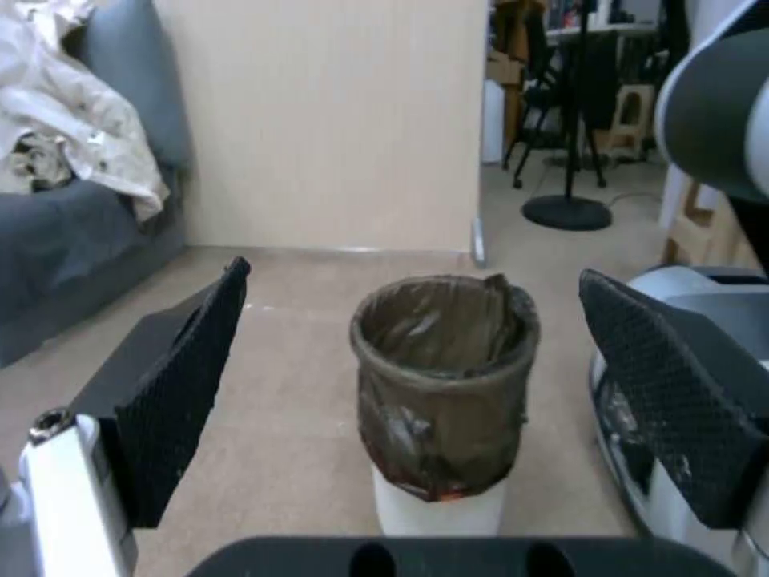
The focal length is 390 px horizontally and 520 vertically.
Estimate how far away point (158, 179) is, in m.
1.290
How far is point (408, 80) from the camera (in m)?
1.365
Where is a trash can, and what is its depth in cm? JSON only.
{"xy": [444, 345], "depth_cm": 64.7}
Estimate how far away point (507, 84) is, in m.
3.426
